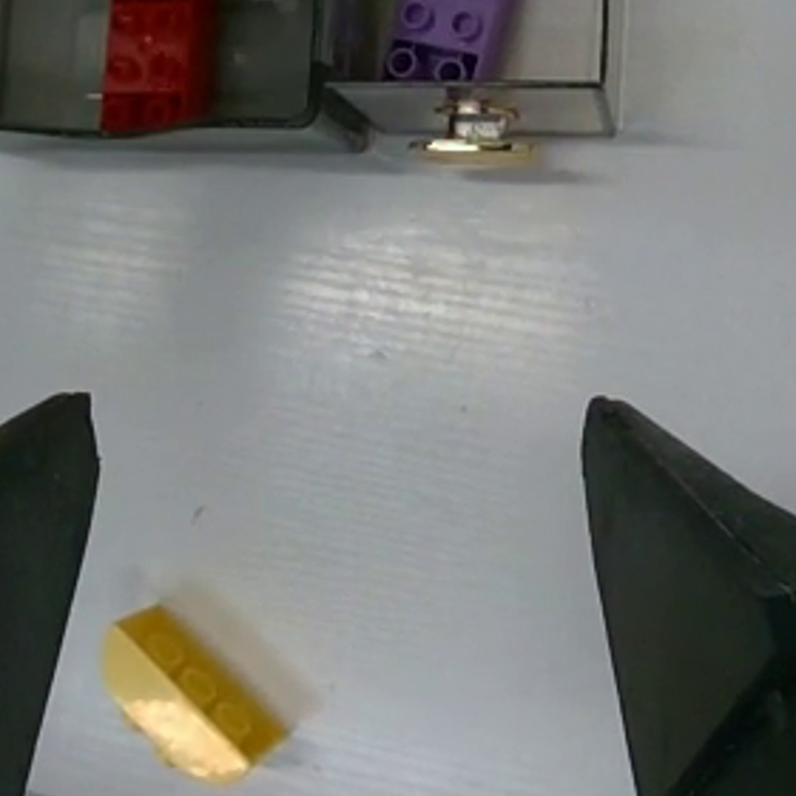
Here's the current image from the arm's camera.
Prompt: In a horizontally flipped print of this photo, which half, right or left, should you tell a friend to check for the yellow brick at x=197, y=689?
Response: Right

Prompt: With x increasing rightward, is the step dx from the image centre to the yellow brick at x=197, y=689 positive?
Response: No

